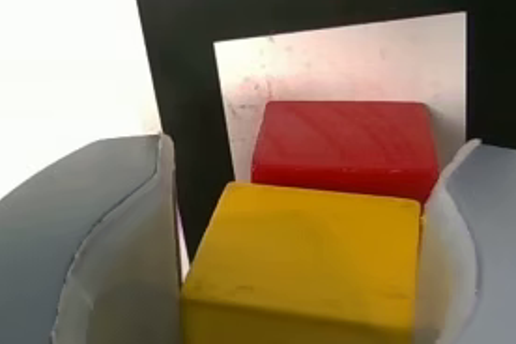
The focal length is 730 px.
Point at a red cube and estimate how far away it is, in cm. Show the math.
Location: (322, 144)
Edge pixels: (259, 134), (433, 153)
Span in pixels = sqrt((433 - 259)**2 + (153 - 134)**2) = 175 px
Real span ~ 4.0 cm
Depth = focal length * real span / span in pixels = 730 * 4.0 / 175 = 16.7 cm
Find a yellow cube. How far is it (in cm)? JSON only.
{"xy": [298, 320], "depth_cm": 12.0}
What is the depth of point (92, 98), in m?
0.203
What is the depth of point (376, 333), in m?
0.117
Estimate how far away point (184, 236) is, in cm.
22.1
